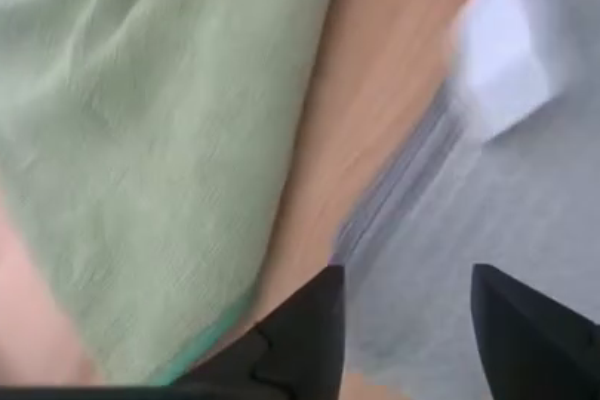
Prompt: If this photo were cut into a left photo and a right photo, which one, left or right, would the sage green towel @ x=134, y=37 mostly be missing from?
A) left
B) right
Response: B

Prompt: Sliding the white tag @ x=513, y=68 straight sideways out of the frame, which way is the longer trip, right or left?
A) left
B) right
Response: A

